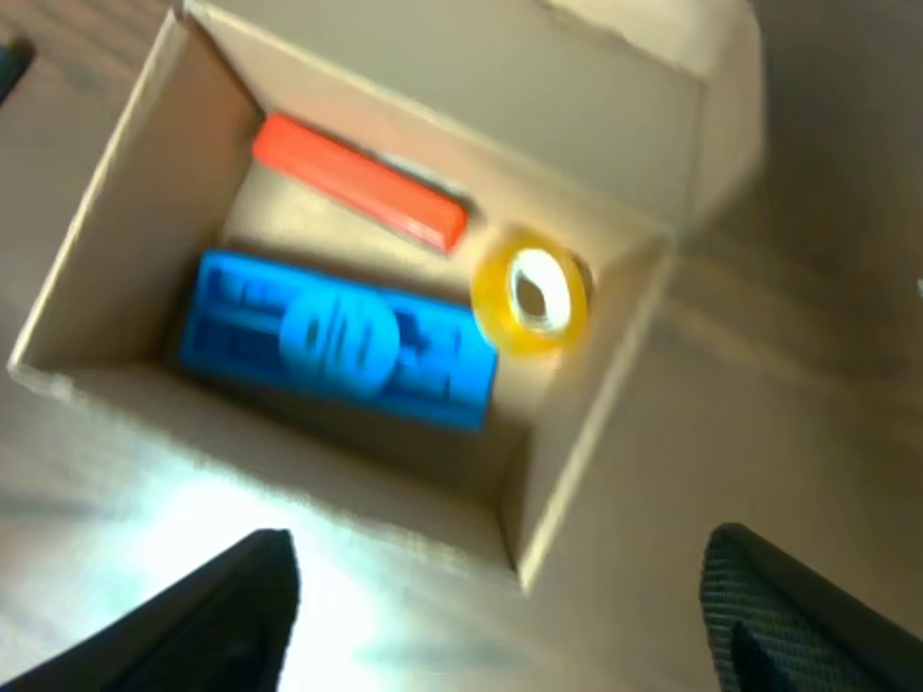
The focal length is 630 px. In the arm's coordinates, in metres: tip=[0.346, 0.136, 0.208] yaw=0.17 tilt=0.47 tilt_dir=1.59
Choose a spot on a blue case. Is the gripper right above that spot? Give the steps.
Blue case: at (297, 329)
Where the gripper would land: (463, 428)
Gap right in the picture ≈ -0.076 m
Gap up in the picture ≈ 0.047 m
Picture right, in the arm's axes = (cos(yaw), sin(yaw)) = (cos(0.17), sin(0.17)) = (0.986, 0.169)
Picture up, in the arm's axes = (-sin(yaw), cos(yaw)) = (-0.169, 0.986)
Move = gap right × picture right + gap up × picture up = -0.076 × (0.986, 0.169) + 0.047 × (-0.169, 0.986) = (-0.083, 0.033) m
New position = tip + move = (0.346, 0.136) + (-0.083, 0.033) = (0.263, 0.169) m
Length of the move = √((-0.083)² + 0.033²) = 0.089 m
Lined up (within 0.02 m)? 0.089 ≥ 0.02, so no
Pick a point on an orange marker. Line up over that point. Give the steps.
Orange marker: at (293, 147)
Where the gripper would land: (463, 428)
Gap right in the picture ≈ -0.078 m
Gap up in the picture ≈ 0.128 m
Picture right, in the arm's axes = (cos(yaw), sin(yaw)) = (cos(0.17), sin(0.17)) = (0.986, 0.169)
Picture up, in the arm's axes = (-sin(yaw), cos(yaw)) = (-0.169, 0.986)
Move = gap right × picture right + gap up × picture up = -0.078 × (0.986, 0.169) + 0.128 × (-0.169, 0.986) = (-0.099, 0.113) m
New position = tip + move = (0.346, 0.136) + (-0.099, 0.113) = (0.247, 0.249) m
Length of the move = √((-0.099)² + 0.113²) = 0.150 m
Lined up before the move (within 0.02 m)? 0.150 ≥ 0.02, so no
